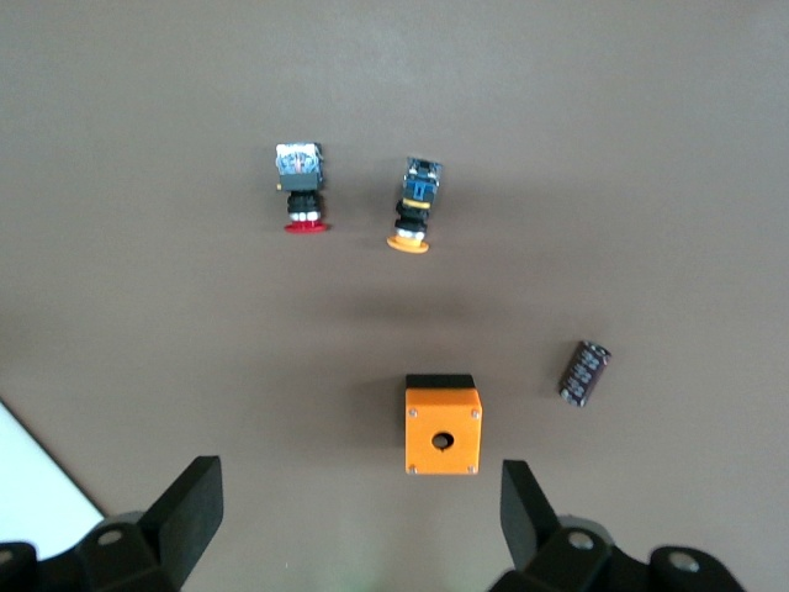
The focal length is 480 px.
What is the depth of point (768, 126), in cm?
41.8
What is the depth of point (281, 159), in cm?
40.6
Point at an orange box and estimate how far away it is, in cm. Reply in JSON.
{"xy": [443, 424], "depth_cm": 45.5}
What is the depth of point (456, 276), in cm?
46.9
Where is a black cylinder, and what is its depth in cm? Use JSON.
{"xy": [583, 374], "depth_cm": 48.0}
